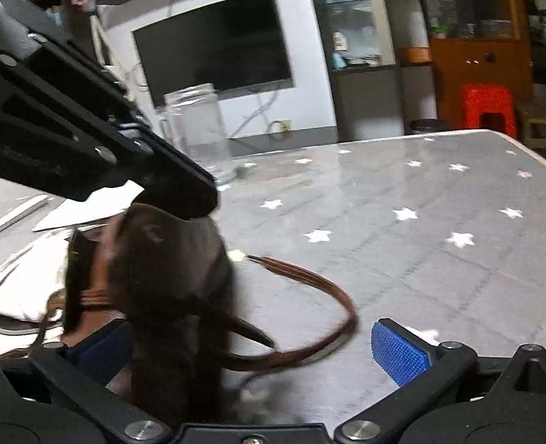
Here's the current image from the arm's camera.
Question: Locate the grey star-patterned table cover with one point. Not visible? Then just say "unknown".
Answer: (426, 210)

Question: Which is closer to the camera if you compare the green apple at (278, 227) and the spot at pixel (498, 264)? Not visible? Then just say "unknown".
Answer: unknown

